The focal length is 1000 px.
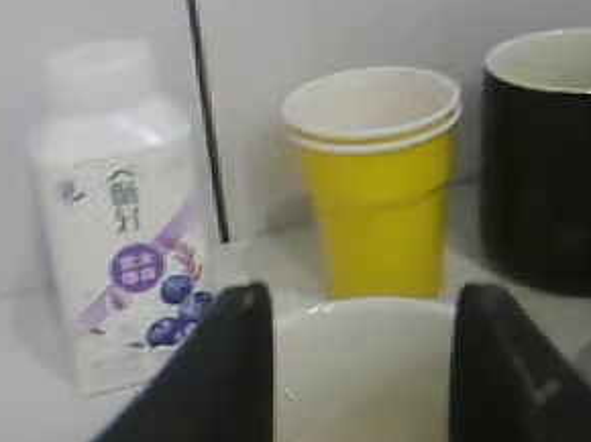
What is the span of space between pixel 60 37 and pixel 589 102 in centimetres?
22.3

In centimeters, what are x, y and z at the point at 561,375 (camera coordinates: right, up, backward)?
(2.5, -1.4, -9.6)

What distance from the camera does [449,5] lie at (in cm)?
48.3

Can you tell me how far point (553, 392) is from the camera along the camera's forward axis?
0.093 m

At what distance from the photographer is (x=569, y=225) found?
1.320ft

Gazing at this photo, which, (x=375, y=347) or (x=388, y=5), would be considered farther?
(x=388, y=5)

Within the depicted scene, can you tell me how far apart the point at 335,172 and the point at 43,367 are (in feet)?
0.458

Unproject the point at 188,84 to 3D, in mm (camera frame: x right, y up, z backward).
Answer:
(-49, 62, -456)

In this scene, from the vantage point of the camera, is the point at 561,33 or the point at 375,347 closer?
the point at 375,347

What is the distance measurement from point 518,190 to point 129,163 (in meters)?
0.159

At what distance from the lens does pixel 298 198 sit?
19.57 inches

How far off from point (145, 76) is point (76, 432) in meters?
0.129

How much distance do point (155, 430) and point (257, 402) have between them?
0.068ft

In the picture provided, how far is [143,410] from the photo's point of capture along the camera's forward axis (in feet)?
0.301

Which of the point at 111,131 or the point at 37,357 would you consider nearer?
the point at 111,131

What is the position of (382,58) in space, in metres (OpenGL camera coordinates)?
(0.042, 0.079, -0.483)

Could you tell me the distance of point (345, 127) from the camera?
422 millimetres

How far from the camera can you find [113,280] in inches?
14.77

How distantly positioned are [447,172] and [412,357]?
6.09 inches

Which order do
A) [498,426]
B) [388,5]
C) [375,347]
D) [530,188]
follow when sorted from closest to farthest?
[498,426] → [375,347] → [530,188] → [388,5]

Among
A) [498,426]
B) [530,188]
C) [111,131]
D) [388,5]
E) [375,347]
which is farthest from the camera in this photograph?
[388,5]

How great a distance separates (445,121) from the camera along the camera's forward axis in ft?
1.268

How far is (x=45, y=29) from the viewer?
0.427 m
